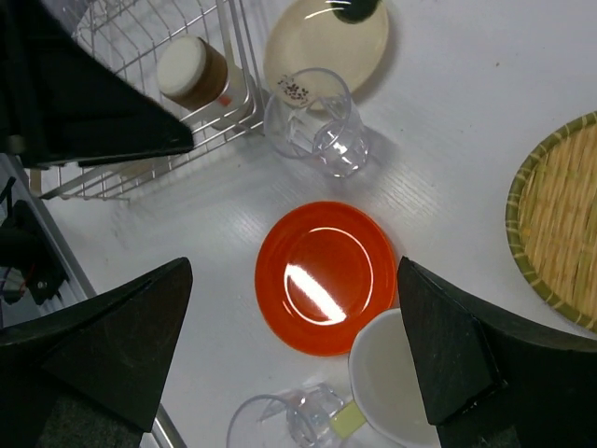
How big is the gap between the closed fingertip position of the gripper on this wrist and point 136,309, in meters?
0.063

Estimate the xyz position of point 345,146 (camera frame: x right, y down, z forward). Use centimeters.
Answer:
(3.7, -7.3, 35.1)

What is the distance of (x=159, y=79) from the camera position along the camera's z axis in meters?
0.373

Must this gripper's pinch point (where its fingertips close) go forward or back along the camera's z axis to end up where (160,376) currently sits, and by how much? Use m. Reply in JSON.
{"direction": "back", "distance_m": 0.031}

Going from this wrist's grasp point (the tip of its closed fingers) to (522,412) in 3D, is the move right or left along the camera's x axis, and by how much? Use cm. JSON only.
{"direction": "right", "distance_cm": 4.3}

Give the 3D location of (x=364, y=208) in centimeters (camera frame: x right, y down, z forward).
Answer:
(5.8, -1.4, 37.1)

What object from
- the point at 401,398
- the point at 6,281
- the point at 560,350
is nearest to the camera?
the point at 560,350

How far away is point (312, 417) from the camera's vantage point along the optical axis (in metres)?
0.357

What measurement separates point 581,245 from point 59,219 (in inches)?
27.26

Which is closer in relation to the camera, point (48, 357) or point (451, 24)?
point (48, 357)

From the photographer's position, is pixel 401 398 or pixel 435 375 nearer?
pixel 435 375

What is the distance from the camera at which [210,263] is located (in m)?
0.444

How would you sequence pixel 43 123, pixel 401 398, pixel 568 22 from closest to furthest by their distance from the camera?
pixel 43 123
pixel 401 398
pixel 568 22

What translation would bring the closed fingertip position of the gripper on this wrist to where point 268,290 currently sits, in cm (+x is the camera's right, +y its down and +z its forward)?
(-3.5, 5.4, 24.0)

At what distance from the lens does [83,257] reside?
0.551m

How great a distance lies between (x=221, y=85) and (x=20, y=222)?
1.625 feet

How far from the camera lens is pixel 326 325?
359 millimetres

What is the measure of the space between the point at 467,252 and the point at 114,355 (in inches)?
11.81

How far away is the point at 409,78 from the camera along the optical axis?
0.373 metres

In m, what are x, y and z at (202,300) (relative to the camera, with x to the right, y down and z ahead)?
(-0.125, 0.094, 0.440)

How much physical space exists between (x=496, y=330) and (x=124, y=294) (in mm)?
94

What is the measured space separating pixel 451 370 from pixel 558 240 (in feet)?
0.828

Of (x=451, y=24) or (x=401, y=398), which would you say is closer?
(x=401, y=398)

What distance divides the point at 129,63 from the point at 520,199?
0.578m

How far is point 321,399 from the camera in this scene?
0.356 metres

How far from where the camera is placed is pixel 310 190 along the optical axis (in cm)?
40.1

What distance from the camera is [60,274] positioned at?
55.0cm
